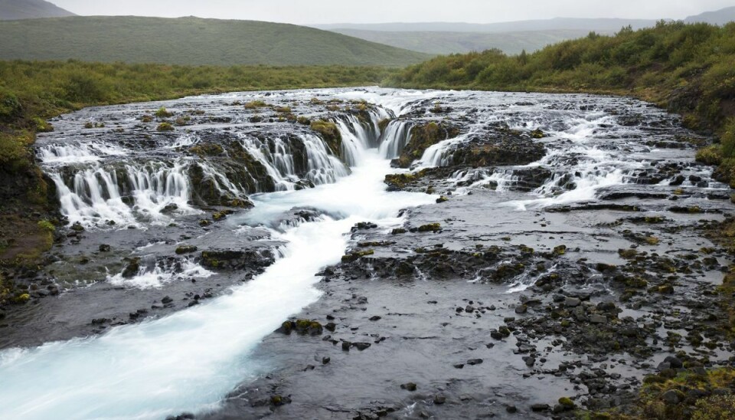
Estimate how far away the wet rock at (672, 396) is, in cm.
865.6
